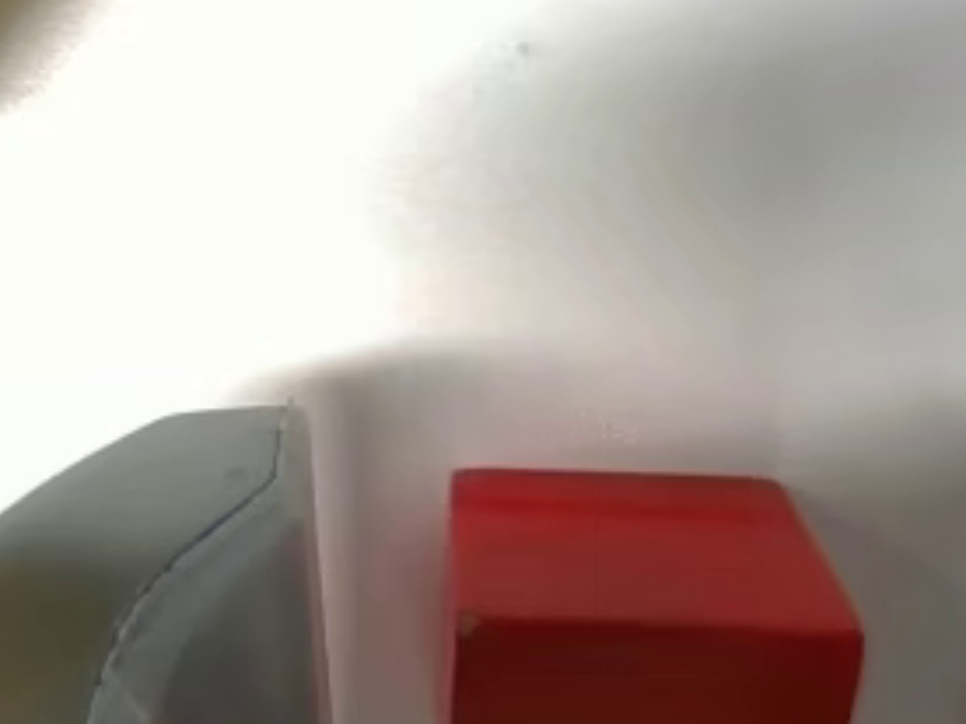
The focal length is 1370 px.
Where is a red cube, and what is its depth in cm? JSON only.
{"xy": [659, 648], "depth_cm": 13.2}
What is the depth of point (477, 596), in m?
0.14
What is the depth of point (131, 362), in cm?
16.8
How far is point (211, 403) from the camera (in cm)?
17.0
